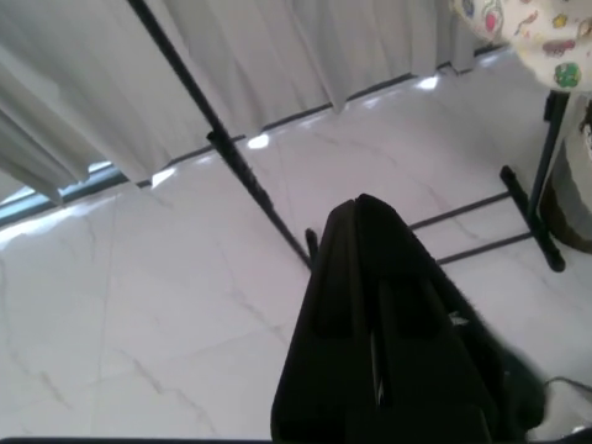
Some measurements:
3D dist the surface at (294, 289) to the surface at (306, 164)	0.5 m
camera range to the surface at (294, 289)	1.4 m
camera depth of the surface at (52, 291)	1.7 m
shallower of the surface at (521, 343) and the surface at (306, 164)	the surface at (521, 343)
the surface at (58, 146) depth	1.7 m
distance between the surface at (52, 291) and the surface at (58, 146)	0.6 m
the surface at (104, 373) range from camera	1.4 m
the surface at (323, 128) depth	1.7 m
